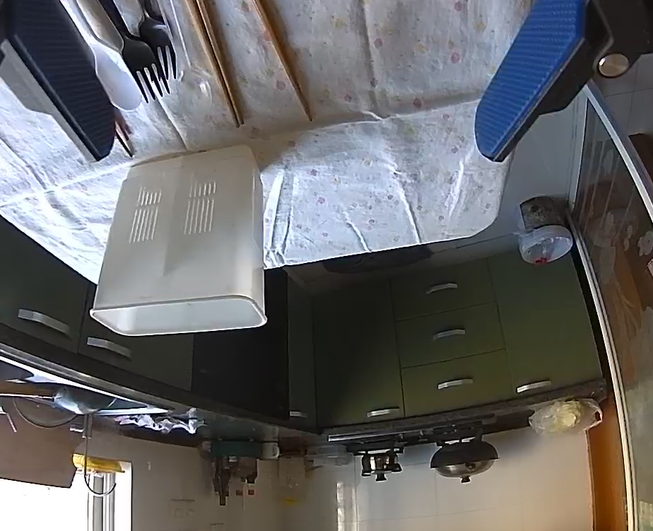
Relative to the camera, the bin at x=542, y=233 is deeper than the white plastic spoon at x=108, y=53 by 136 cm.
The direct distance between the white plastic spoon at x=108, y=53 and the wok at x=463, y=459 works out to 196 cm.
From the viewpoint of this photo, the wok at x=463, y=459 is 175 cm away.
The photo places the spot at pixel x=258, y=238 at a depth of 38 cm.
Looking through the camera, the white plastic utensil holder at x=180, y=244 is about 34 cm away.
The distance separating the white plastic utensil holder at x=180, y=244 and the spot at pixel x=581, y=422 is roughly 184 cm.
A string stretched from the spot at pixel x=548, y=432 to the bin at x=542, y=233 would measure 86 cm.
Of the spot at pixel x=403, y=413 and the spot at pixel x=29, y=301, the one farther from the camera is the spot at pixel x=403, y=413.
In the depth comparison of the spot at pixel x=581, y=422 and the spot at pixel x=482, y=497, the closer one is the spot at pixel x=581, y=422.
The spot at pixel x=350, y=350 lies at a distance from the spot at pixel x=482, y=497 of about 108 cm.
